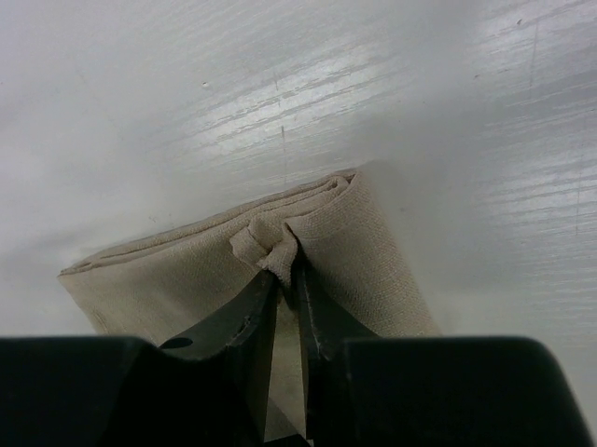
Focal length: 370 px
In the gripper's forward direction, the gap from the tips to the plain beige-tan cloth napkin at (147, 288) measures 11 millimeters.
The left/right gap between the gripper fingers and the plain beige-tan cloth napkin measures 69 millimeters to the left.
